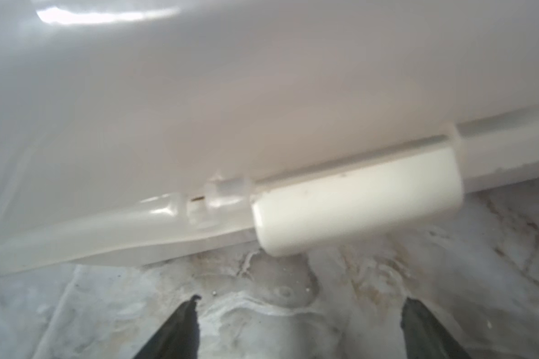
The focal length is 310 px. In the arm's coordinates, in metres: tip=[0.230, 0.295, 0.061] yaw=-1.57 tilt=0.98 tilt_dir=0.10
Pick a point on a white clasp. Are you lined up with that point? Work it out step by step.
White clasp: pixel (359, 203)
Going straight down, the gripper lands at: (318, 320)
Gap right in the picture ≈ 0.019 m
Gap up in the picture ≈ 0.021 m
Picture right, in the arm's axes = (cos(yaw), sin(yaw)) = (cos(-1.57), sin(-1.57)) = (0.001, -1.000)
Picture up, in the arm's axes = (-sin(yaw), cos(yaw)) = (1.000, 0.001)
Move = gap right × picture right + gap up × picture up = 0.019 × (0.001, -1.000) + 0.021 × (1.000, 0.001) = (0.021, -0.019) m
Target = tip + move = (0.230, 0.295) + (0.021, -0.019) = (0.251, 0.276) m
Length of the move = √(0.021² + (-0.019)²) = 0.028 m
Lined up (within 0.02 m)? 0.028 ≥ 0.02, so no
